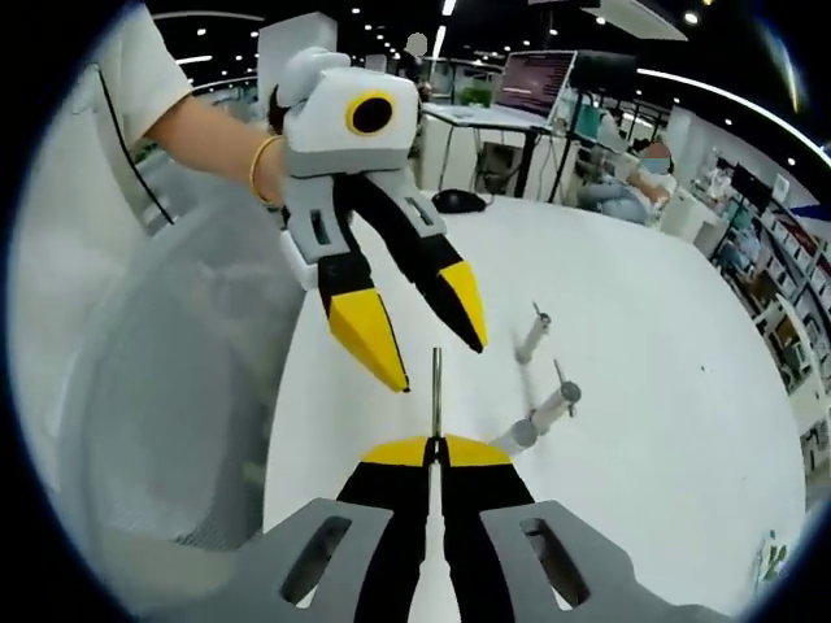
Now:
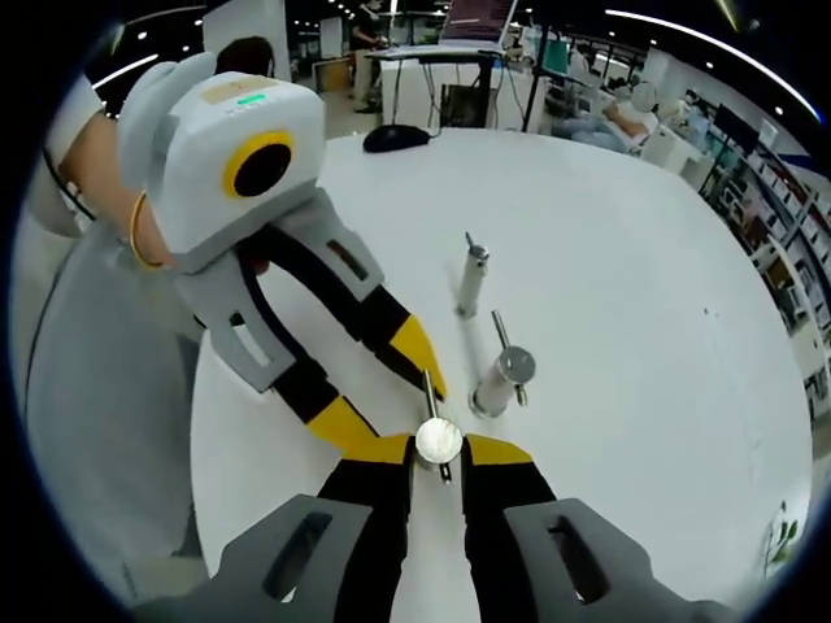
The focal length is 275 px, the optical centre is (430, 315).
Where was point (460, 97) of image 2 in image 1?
[494, 152]
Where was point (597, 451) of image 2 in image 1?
[611, 466]
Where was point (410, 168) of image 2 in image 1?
[472, 233]
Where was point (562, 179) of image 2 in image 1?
[593, 254]
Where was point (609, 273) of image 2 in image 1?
[625, 337]
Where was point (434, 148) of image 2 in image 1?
[489, 215]
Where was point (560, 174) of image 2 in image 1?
[591, 249]
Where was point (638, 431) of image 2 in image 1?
[641, 455]
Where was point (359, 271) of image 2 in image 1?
moved
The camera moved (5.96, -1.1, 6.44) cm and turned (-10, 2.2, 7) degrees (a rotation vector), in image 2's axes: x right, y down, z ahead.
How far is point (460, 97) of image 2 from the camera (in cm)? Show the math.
Match in image 1: (494, 152)
Lens distortion: too large to triangulate
Estimated depth ≈ 175.2 cm
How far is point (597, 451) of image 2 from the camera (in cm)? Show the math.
Match in image 1: (611, 466)
Lens distortion: too large to triangulate
Estimated depth ≈ 15.4 cm
